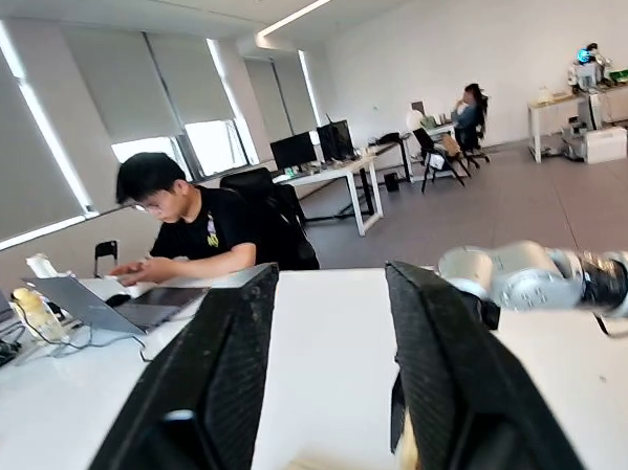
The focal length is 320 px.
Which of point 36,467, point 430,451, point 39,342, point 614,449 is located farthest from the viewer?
point 39,342

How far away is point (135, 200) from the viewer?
3.565ft

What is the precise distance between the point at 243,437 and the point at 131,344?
2.981 feet

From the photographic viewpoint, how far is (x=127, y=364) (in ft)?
2.391

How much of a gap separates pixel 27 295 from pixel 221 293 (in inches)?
47.47

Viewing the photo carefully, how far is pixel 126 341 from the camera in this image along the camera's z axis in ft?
2.752

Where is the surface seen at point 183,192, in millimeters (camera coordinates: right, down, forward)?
(-464, -152, 1160)

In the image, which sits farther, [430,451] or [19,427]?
[19,427]

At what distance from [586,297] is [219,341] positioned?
0.382 m

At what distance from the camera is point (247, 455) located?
0.068 meters

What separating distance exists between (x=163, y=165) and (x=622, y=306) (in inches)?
46.15

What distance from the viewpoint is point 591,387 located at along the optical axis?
14.14 inches

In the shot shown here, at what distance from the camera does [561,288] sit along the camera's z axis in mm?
301

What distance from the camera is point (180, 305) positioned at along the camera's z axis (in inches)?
37.13

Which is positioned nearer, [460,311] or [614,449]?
[460,311]

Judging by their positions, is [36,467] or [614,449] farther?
[36,467]

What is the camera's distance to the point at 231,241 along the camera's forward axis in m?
1.177

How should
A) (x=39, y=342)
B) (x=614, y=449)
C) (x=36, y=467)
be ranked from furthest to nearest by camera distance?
1. (x=39, y=342)
2. (x=36, y=467)
3. (x=614, y=449)

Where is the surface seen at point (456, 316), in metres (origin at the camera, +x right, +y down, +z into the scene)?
(0.030, 0.017, 0.065)

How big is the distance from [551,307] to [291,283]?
656 mm

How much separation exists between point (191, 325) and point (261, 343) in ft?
0.063

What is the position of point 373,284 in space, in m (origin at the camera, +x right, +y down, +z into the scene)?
(0.143, 0.118, 0.749)

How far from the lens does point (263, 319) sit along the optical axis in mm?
82
